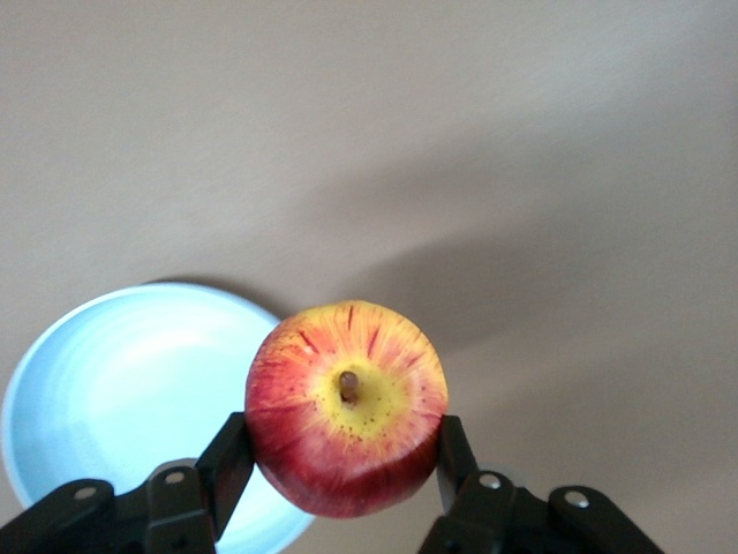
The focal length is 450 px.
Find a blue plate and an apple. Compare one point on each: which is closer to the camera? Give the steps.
Blue plate: pixel (105, 392), depth ≈ 28.7 cm
Apple: pixel (347, 407), depth ≈ 13.7 cm
Depths: 13.7 < 28.7
Closer to the camera: apple
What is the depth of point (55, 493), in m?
0.104
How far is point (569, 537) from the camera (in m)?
0.098
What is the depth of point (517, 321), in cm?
30.3
